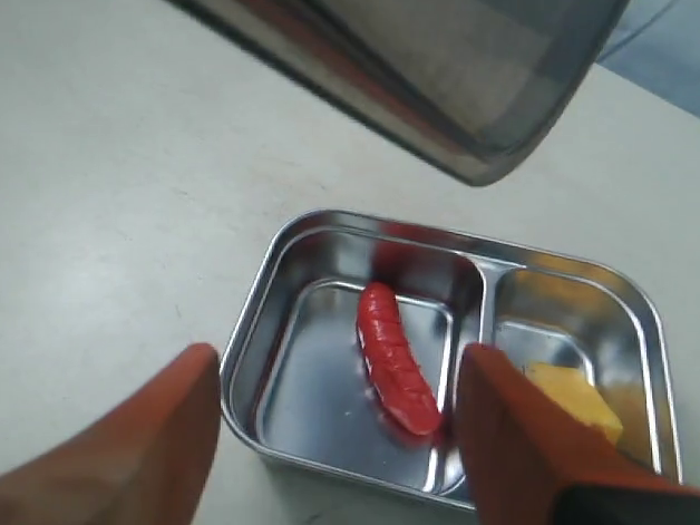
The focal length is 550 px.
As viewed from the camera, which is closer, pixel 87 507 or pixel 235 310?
pixel 87 507

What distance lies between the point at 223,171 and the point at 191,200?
0.04 m

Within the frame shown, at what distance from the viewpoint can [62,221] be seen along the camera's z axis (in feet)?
1.31

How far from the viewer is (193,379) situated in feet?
0.32

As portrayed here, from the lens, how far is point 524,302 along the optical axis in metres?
0.35

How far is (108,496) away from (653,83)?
67.4 centimetres

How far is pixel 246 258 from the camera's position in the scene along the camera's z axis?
386 millimetres

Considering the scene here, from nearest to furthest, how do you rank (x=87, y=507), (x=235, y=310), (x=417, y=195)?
1. (x=87, y=507)
2. (x=235, y=310)
3. (x=417, y=195)

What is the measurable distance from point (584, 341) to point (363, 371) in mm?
143

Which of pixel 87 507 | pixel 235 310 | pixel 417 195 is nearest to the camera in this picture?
pixel 87 507

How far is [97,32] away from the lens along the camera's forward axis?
0.54 m

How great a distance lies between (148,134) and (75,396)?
226 millimetres

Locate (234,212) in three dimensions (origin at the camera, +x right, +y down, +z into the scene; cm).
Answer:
(-8.7, -3.6, 41.0)

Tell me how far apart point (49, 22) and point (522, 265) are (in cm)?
51.4

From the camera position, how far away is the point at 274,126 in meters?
0.47

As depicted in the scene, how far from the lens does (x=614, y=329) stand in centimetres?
32.8

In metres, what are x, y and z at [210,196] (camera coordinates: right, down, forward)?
(-0.107, -0.049, 0.418)

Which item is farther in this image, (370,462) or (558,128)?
(558,128)

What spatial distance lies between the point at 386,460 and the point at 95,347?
0.624 feet

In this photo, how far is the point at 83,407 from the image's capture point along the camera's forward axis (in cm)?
32.1

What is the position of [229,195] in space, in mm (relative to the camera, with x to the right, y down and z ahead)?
(-93, -50, 420)

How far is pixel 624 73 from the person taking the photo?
0.61m
